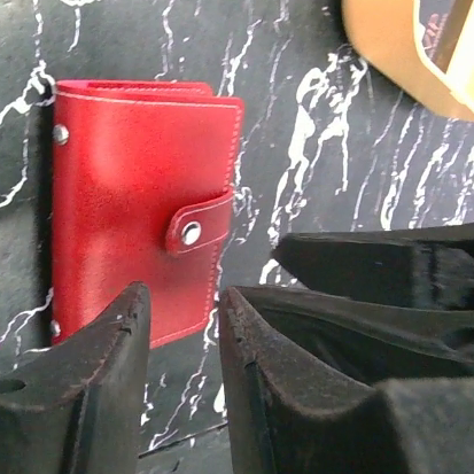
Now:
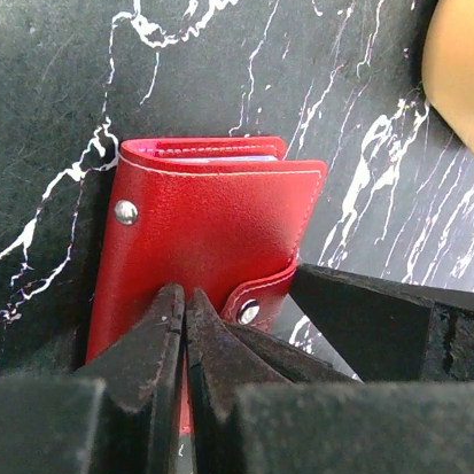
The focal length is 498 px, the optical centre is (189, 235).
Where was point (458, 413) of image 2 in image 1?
on the gripper
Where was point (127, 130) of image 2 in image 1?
[61, 72]
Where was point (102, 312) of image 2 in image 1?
[57, 224]
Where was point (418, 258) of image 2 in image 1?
[393, 214]
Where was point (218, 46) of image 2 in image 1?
[131, 4]
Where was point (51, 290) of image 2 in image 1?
[13, 205]
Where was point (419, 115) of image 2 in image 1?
[356, 69]
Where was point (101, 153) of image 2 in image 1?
[40, 90]
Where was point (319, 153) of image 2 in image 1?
[252, 101]
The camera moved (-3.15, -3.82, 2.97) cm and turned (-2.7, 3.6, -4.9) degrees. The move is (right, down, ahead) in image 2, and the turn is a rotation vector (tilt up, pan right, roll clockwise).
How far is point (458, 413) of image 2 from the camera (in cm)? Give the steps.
Match in image 1: it moves with the camera, so can't triangulate
Estimated depth ≈ 3.2 cm
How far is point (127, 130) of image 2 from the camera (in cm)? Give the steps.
Match in image 1: (61, 72)
Lens distortion: small
With the camera's turn undone = (61, 72) rotated by (2.7, -3.6, 4.9) degrees = (41, 30)
Disparity in y = 30 − 130 = -100 px
Pixels from centre = 30 − 235 = -205 px
Depth = (focal length × move down − pixels from centre × move ahead) / disparity = (498 × (-3.82) − (-205) × 2.97) / (-100) = (-1902.36 − (-608.85)) / (-100) = -1293.51 / (-100) = 12.9 cm
